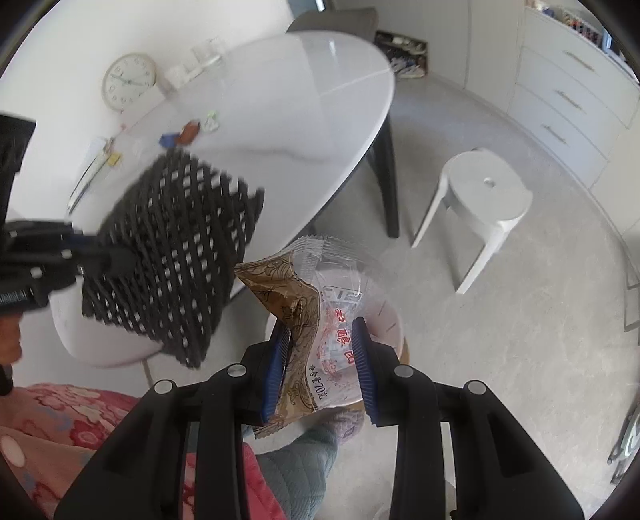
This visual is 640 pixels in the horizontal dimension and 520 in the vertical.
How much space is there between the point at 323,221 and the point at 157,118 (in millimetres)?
835

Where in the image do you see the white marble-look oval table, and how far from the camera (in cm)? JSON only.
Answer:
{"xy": [280, 120], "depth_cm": 34.3}

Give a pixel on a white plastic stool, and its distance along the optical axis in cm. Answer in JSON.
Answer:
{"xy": [484, 200], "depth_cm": 54.4}

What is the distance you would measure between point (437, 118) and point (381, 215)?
889mm

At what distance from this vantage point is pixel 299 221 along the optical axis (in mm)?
256

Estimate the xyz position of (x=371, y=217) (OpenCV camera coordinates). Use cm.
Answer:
(23.3, -21.1, 109.3)

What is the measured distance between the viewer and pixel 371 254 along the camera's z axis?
1023mm

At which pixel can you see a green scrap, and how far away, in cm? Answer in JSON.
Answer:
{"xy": [211, 123], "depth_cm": 40.3}

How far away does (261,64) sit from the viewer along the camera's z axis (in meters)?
0.499

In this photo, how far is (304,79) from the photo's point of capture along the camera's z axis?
1.291 ft

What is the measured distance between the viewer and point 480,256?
0.634 m

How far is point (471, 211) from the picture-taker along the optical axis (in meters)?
0.546

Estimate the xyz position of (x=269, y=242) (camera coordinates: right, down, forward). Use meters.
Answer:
(-0.053, -0.022, 0.255)

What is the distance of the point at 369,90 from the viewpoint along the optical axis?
0.329 m

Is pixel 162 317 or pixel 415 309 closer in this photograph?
pixel 162 317

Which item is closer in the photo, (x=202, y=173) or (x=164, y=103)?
(x=202, y=173)

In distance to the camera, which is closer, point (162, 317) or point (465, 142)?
point (162, 317)

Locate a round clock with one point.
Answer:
[129,82]

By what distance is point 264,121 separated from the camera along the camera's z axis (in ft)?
1.156

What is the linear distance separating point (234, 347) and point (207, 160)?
85.7 centimetres

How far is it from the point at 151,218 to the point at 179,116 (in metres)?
0.576
